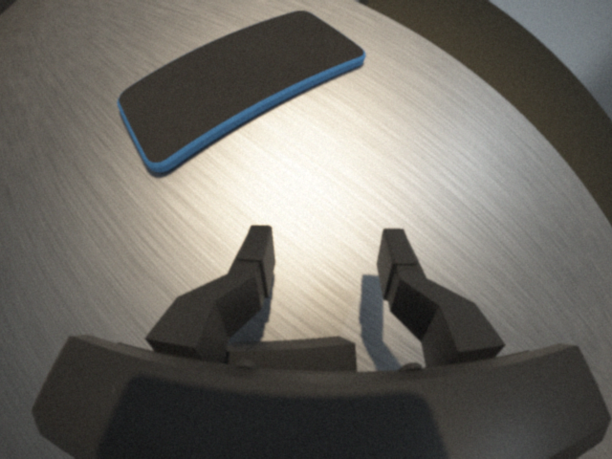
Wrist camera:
1. the depth at the phone located at [230, 83] in centimetres? Format: JSON
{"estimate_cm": 14.3}
2. From where the camera is, is the point at [415, 113] the more distant one compared to the point at [299, 198]? Format: JSON
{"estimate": true}
3. Camera-to-point at [389, 153] range in centimetres? Format: JSON
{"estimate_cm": 14.8}
4. I need to know if the point at [342, 305] is closer than 22 cm to the camera. Format: JSON
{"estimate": true}
5. Give the 3D distance separating the phone located at [230, 83] and the point at [389, 153]. Answer in centimetres. Format: JSON
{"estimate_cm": 10.2}
6. How far do you reckon the point at [415, 113] is from the point at [198, 57] in centimetres? Format: JSON
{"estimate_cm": 14.8}
